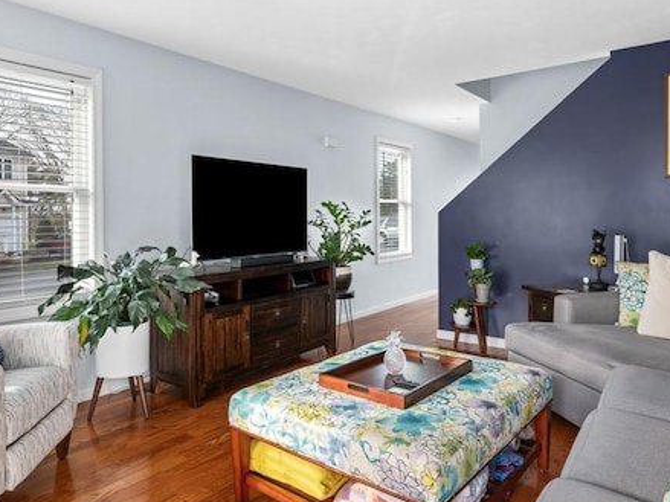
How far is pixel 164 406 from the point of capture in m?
3.22

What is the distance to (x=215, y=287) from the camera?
11.5 feet

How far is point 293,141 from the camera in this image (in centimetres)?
473

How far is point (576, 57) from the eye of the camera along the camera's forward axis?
3.68 m

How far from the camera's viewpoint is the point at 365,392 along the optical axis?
1.93 m

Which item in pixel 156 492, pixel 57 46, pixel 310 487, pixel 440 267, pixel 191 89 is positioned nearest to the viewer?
pixel 310 487

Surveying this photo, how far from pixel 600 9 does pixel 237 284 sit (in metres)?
2.86

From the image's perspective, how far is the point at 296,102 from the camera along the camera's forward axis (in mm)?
4752

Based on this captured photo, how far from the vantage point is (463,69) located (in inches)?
157

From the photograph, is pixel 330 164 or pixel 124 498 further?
pixel 330 164

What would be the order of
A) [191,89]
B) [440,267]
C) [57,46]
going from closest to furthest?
[57,46] → [191,89] → [440,267]

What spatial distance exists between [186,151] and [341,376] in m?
2.39

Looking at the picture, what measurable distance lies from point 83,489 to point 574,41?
12.6 ft

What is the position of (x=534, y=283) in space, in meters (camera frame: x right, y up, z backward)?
(1.69, -0.27, -4.19)

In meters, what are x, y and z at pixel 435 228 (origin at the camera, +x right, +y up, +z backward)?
(1.48, 0.34, -7.27)

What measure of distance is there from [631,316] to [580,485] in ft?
6.36

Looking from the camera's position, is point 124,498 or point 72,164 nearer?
point 124,498

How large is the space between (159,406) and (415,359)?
1.73m

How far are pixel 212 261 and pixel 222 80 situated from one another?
147cm

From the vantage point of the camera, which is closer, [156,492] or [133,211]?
[156,492]

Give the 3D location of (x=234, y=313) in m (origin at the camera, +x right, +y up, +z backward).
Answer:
(-0.67, -0.42, -3.44)

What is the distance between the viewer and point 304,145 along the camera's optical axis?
15.9ft

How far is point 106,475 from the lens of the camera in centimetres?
239
